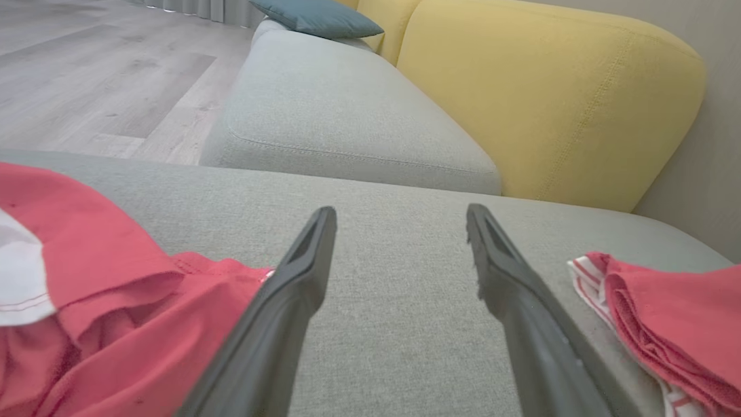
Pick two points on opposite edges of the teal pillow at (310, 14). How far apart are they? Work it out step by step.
Physical span ≈ 65.8 cm
Edge pixels: (250, 0), (383, 32)
Span in pixels = √((383 − 250)² + (32 − 0)²) = 137 px
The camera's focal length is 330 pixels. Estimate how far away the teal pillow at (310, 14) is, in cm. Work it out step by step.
Depth = focal length × physical span ÷ span in pixels = 330 × 65.8 ÷ 137 = 158.5 cm
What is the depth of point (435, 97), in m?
1.112
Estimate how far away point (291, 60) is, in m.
0.863
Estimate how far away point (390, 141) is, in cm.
60.8
